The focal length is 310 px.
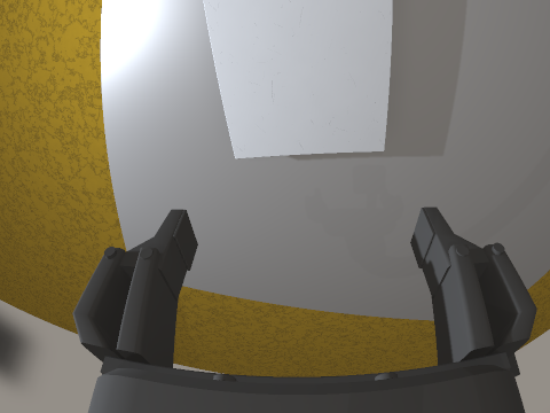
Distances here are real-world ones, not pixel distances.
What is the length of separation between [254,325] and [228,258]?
7.490 feet

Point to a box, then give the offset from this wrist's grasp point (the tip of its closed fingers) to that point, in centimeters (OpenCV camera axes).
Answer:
(303,73), offset (1.8, -15.6, 20.4)

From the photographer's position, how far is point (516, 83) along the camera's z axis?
32.0 centimetres

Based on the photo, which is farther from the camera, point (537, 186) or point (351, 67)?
point (537, 186)

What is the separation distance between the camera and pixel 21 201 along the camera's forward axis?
1.84 m

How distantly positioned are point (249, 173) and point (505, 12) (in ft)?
1.48

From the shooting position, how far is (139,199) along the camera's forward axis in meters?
0.54

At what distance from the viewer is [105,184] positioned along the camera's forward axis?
1.65 meters

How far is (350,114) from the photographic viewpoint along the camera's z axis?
13.67 inches

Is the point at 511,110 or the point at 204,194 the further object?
the point at 204,194

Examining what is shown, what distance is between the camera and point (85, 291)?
3.23 inches

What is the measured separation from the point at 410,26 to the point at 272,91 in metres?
0.19

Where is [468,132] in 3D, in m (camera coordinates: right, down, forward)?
(0.291, -0.114, 0.390)

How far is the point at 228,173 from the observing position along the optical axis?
0.49 m

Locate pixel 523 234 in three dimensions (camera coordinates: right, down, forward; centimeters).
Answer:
(55.6, 6.5, 52.6)

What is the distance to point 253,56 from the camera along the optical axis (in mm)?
310

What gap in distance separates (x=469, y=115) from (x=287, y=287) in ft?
1.73

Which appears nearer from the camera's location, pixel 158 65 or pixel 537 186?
pixel 158 65
